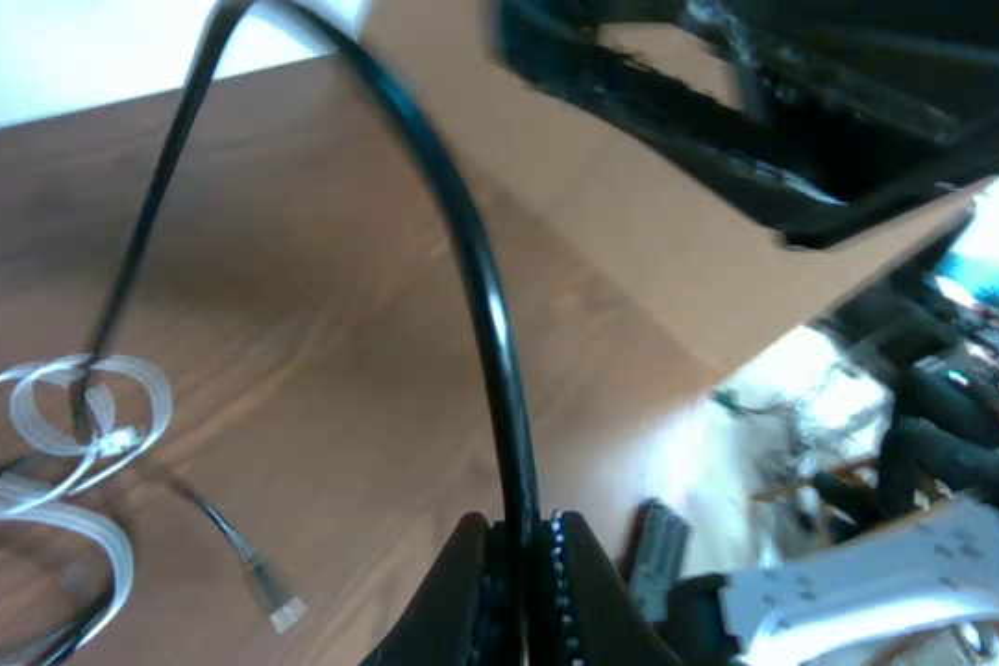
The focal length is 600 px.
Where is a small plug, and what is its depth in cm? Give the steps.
Pixel: (287, 609)
Opposite edges: (250, 569), (295, 623)
Size in the image = √((295 − 250)² + (623 − 569)²) = 70 px
Real size ≈ 5.2 cm
Depth = focal length × real size / size in the image = 600 × 5.2 / 70 = 44.6 cm
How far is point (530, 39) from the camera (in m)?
0.112
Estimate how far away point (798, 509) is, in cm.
238.2
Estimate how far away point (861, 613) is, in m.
0.390
